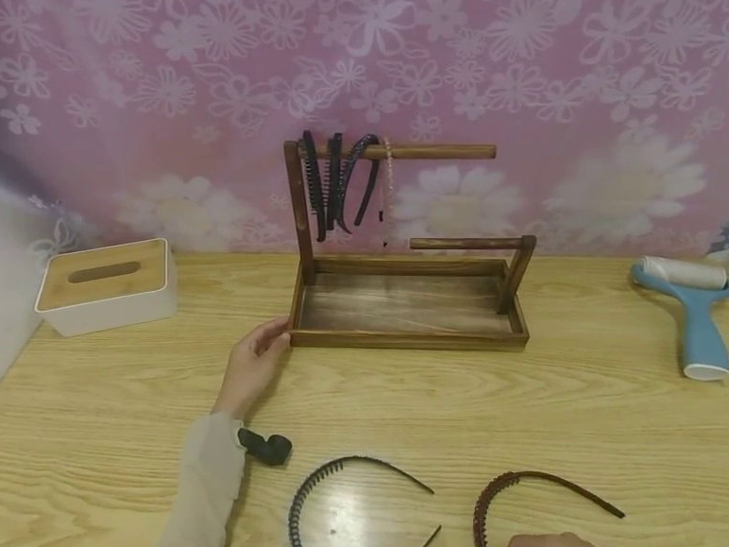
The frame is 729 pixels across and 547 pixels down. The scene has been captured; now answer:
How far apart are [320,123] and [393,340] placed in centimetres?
31.0

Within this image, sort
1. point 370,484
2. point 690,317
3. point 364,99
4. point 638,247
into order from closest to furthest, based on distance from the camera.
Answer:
point 370,484
point 364,99
point 690,317
point 638,247

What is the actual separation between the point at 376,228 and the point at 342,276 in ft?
0.309

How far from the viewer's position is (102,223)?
670 mm

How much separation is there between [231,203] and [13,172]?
261mm

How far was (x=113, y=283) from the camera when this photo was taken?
1.960 ft

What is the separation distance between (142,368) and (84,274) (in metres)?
0.167

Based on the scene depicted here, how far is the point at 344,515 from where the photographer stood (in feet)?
1.446

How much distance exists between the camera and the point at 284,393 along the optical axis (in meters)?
0.545

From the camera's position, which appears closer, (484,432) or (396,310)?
(484,432)

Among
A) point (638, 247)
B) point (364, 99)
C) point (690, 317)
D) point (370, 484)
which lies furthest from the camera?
point (638, 247)

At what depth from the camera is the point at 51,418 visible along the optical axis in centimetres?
51.9

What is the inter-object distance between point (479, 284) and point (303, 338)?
0.874 ft

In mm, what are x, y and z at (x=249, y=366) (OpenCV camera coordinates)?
(-130, 117, 513)

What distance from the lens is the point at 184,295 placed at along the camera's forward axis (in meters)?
0.662

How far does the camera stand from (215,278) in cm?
69.3

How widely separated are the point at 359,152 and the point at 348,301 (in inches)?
9.77

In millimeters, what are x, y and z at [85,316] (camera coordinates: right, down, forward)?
(-369, 63, 593)

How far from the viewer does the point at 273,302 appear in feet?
2.128

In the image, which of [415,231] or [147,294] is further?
[415,231]

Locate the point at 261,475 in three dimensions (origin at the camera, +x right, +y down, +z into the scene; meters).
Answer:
(-0.107, 0.233, 0.473)

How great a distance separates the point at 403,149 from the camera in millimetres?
485
